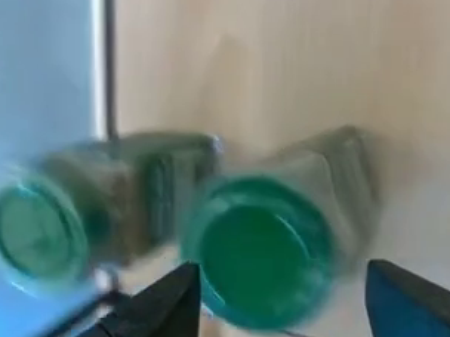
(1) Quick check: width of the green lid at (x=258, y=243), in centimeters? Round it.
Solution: 4 centimeters.
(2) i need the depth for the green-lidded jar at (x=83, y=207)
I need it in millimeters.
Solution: 143 millimeters.
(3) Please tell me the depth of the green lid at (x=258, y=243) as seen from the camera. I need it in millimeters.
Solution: 127 millimeters.
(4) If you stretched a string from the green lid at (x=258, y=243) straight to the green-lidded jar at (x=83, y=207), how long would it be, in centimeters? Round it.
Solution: 6 centimeters.
